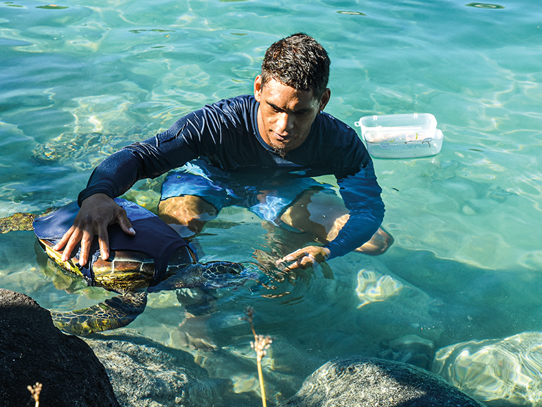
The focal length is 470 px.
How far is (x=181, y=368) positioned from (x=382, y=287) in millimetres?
1789

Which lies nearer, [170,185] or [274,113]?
[274,113]

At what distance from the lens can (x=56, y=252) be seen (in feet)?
9.58

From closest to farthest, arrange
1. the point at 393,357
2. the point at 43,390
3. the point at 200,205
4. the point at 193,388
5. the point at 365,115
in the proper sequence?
the point at 43,390
the point at 193,388
the point at 393,357
the point at 200,205
the point at 365,115

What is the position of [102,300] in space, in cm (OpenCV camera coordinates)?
(-123, 71, 344)

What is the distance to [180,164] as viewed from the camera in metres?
3.57

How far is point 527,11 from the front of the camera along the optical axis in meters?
8.37

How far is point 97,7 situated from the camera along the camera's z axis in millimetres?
8514

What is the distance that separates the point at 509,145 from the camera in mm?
5477

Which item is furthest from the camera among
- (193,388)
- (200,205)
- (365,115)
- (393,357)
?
(365,115)

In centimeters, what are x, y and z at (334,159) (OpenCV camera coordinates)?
(54, -37, 395)

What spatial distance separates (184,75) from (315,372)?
4.95 meters

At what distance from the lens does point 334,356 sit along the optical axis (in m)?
3.23

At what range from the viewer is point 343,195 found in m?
4.00

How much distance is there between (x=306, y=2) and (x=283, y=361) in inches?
295

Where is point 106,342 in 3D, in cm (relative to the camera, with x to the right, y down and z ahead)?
(-103, 87, 294)

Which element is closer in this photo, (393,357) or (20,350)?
(20,350)

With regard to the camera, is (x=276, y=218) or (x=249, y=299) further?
(x=276, y=218)

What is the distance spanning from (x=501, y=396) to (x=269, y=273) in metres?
1.79

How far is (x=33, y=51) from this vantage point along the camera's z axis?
23.0ft

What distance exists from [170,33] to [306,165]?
4.77m

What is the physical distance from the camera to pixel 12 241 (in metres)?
3.93

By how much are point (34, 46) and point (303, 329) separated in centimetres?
631
